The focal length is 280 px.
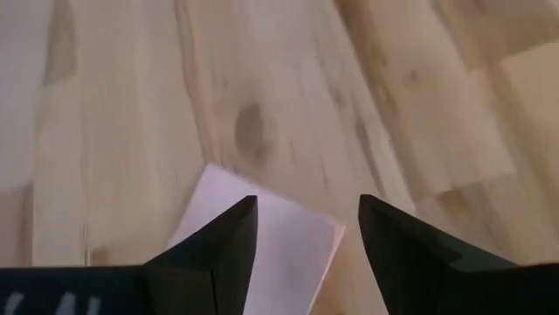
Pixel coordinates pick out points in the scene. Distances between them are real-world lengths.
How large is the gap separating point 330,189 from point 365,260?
3.4cm

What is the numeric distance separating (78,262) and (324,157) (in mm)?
153

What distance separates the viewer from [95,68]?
0.194 meters

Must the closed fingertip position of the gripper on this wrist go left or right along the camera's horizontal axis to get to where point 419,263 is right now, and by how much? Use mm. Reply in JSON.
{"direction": "right", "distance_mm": 22}

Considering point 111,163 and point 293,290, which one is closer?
point 293,290

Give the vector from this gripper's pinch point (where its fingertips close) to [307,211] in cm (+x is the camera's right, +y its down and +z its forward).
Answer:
(0.0, 0.7, 2.5)

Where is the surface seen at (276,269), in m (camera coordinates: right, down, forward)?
(-0.004, 0.052, 0.131)

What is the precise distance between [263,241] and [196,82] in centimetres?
10.0

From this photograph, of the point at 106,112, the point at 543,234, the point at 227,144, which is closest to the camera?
the point at 543,234

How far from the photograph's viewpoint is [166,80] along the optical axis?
0.175m

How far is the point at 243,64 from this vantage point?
16.2 centimetres

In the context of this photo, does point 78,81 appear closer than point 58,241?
No

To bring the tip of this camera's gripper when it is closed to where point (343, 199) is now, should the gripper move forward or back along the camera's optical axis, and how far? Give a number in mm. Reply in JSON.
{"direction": "forward", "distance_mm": 21}

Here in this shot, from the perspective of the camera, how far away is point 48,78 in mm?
204

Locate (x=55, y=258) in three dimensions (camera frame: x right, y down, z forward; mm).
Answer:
(-136, 60, 165)

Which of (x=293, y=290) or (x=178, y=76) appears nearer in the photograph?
(x=293, y=290)

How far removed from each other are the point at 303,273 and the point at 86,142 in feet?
0.519

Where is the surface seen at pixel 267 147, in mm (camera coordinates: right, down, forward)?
(-9, -5, 146)

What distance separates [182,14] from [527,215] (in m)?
0.214

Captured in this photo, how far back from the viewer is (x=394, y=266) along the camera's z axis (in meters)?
0.079

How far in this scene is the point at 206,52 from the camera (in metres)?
0.172

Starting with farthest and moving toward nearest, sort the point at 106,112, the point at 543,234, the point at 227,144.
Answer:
the point at 106,112 → the point at 227,144 → the point at 543,234

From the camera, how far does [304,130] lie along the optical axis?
0.143 m

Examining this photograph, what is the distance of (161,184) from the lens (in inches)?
6.23

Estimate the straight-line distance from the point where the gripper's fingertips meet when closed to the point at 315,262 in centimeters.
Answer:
3.5

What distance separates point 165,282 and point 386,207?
73 mm

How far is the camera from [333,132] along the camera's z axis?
0.457 ft
